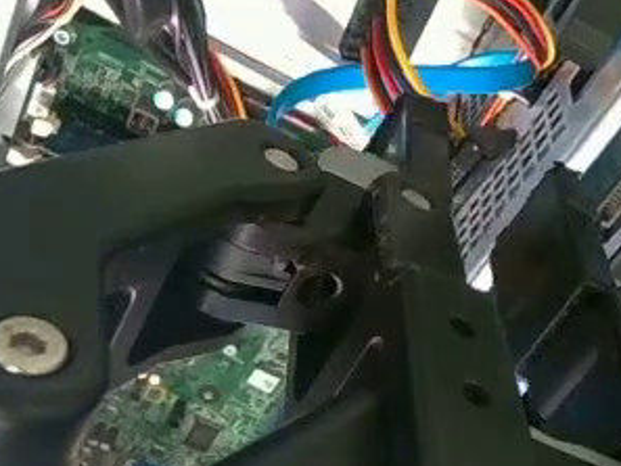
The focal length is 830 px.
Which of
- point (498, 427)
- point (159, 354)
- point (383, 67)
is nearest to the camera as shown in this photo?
point (498, 427)

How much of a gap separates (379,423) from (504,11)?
0.501ft

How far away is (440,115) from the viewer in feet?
0.485

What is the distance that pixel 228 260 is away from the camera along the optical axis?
0.105 meters

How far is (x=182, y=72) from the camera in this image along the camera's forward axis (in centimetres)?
26.6

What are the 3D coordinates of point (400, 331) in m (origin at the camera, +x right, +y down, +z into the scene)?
(0.009, 0.010, 0.086)

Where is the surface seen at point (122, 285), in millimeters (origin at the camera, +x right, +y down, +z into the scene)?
(-20, 6, 92)

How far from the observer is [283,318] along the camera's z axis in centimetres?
10.9

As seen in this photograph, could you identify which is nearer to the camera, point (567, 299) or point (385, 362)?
point (385, 362)

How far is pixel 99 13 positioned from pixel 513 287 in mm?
242

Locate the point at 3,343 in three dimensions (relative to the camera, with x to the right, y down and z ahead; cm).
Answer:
(-2.4, 0.9, 7.1)

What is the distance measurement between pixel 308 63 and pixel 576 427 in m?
0.249

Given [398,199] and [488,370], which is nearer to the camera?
[488,370]

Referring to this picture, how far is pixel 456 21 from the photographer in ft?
1.019

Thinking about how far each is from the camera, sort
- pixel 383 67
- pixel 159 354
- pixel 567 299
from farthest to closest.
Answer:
pixel 383 67 > pixel 567 299 > pixel 159 354

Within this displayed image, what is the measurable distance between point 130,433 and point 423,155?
1.171 feet

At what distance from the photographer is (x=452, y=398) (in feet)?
0.255

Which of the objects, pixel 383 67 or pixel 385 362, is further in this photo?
pixel 383 67

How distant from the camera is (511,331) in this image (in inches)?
5.15

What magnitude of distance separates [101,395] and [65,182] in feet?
0.094

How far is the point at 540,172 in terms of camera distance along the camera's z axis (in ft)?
0.636

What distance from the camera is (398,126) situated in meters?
0.145

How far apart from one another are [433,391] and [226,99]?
0.204 meters
